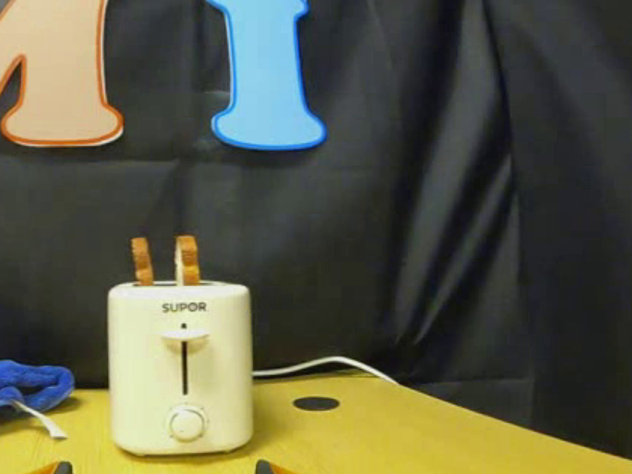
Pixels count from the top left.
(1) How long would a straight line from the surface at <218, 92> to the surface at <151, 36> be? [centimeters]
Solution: Roughly 13.4 cm in a straight line.
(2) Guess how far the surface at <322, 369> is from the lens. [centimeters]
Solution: Depth: 71.1 cm.
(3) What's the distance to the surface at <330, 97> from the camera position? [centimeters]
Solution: About 70.9 cm from the camera.
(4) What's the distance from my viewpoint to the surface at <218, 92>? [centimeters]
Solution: 64.3 cm or so.
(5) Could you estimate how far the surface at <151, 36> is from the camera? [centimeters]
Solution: Approximately 60.1 cm.
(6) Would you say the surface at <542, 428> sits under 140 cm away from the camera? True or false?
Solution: true
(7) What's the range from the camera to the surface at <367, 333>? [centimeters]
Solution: Close to 71.4 cm.
